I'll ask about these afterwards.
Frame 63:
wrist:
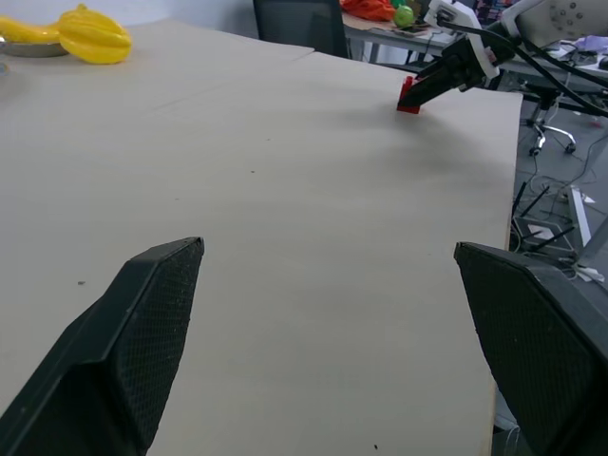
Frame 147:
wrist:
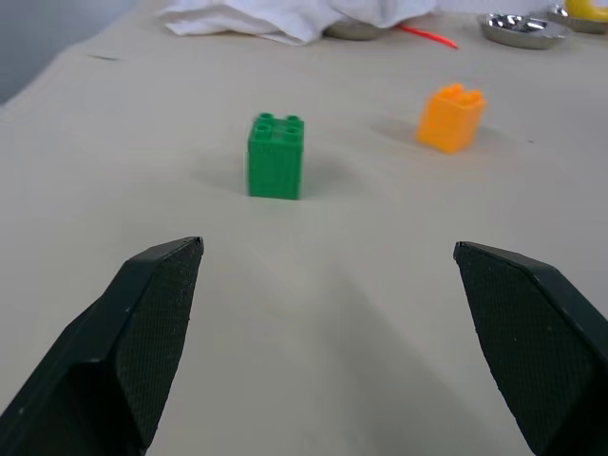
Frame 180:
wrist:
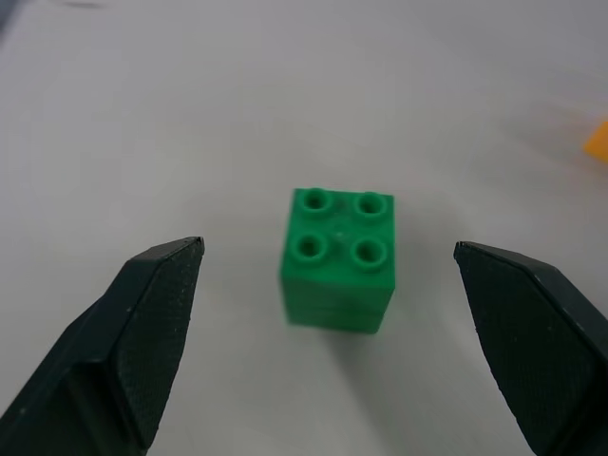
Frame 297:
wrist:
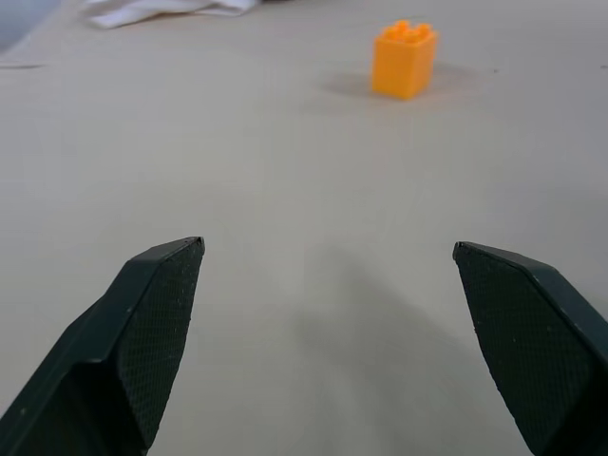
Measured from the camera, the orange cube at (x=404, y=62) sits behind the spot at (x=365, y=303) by 0.111 m.
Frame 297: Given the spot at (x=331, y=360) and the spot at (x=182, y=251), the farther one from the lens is the spot at (x=331, y=360).
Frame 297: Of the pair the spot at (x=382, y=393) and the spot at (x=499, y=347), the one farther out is the spot at (x=382, y=393).
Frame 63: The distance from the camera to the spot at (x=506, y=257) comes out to 0.082 m.
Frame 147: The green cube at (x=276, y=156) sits 0.204 m from the camera.
